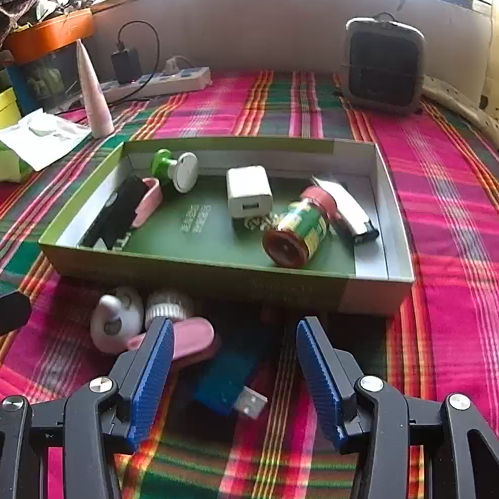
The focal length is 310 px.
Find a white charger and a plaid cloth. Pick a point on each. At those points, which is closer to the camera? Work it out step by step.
White charger: at (250, 198), depth ≈ 22.4 cm
Plaid cloth: at (493, 323), depth ≈ 14.7 cm
Depths: 14.7 < 22.4
Closer to the camera: plaid cloth
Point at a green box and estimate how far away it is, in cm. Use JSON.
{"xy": [190, 247], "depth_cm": 22.0}
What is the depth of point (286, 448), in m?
0.12
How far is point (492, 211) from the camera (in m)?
0.22
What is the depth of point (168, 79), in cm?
47.7
